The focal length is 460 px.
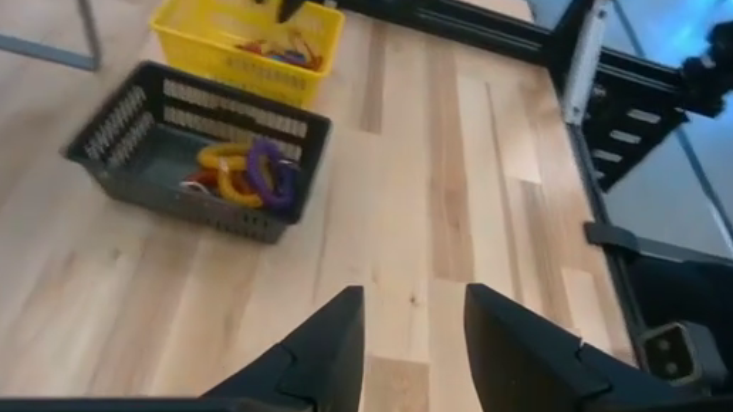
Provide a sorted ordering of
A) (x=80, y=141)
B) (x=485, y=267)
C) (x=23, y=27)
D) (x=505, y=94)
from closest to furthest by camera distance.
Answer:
(x=80, y=141), (x=485, y=267), (x=23, y=27), (x=505, y=94)

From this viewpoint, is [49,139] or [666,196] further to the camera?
[666,196]

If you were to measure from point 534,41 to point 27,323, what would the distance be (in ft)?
2.091

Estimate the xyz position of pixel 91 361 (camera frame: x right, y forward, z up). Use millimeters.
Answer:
(-165, 274, -93)

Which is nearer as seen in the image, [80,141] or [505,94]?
[80,141]

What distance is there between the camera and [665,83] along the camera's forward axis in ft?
2.153

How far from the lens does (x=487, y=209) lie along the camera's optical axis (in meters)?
0.439

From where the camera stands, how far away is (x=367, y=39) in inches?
22.23

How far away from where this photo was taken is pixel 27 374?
0.262m

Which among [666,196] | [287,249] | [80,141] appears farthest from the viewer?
[666,196]

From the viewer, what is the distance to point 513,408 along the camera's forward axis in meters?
0.077

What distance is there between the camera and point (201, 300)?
1.031 feet

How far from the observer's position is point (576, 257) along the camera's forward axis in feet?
1.407

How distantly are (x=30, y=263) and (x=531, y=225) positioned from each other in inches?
15.92

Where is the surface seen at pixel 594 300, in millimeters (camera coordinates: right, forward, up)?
(204, 402, -85)

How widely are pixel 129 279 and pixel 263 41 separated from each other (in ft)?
0.964

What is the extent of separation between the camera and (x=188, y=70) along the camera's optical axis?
1.361 feet

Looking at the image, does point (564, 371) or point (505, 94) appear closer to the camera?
point (564, 371)

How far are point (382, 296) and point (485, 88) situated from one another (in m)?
0.330

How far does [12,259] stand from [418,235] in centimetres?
29.1

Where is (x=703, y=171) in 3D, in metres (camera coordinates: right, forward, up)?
(1.663, 2.212, 0.172)

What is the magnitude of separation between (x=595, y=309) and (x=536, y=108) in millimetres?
273

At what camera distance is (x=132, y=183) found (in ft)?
1.020
